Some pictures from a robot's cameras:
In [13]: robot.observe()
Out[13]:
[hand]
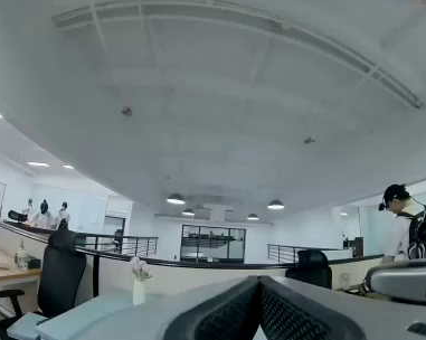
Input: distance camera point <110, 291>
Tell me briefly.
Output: Roughly 1.05m from the viewpoint.
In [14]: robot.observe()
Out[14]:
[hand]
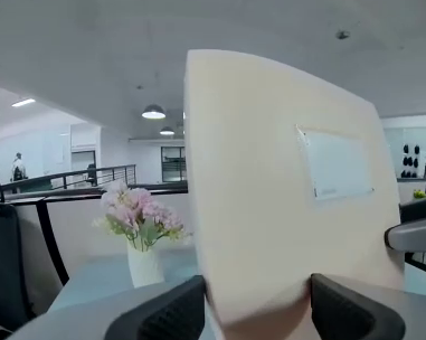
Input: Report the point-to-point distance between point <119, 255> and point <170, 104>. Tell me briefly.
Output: roughly 5.83m
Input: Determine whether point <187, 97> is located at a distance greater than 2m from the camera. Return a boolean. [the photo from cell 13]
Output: true
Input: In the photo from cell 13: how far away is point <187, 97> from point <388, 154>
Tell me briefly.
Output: Just about 4.00m.
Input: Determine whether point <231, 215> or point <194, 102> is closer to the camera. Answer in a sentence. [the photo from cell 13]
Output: Point <194, 102> is the nearer one.
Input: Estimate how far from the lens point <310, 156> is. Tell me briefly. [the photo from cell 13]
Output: Around 4.14m.
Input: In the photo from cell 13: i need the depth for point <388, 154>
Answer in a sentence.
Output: It's about 2.11m away.
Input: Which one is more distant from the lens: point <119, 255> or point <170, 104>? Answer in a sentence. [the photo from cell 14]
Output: Point <170, 104>, it's more distant.
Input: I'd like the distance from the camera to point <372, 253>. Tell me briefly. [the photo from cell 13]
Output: Around 3.25m.
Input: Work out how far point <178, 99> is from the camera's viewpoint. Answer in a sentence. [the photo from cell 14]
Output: The depth is 5.39m.
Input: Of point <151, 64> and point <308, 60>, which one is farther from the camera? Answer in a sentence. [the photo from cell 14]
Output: Point <151, 64> is further.
